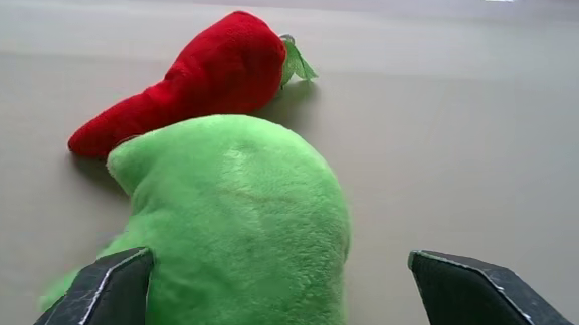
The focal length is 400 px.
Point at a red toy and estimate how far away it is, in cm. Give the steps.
Position in the image: (231, 69)
Endpoints: (79, 155), (288, 36)
Span in the image = √((288 - 79)² + (155 - 36)²) = 241 px
Real span ≈ 11.2 cm
Depth = focal length · real span / span in the image = 400 · 11.2 / 241 = 18.6 cm
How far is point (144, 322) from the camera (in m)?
0.10
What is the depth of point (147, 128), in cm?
16.8
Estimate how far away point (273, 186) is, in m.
0.11
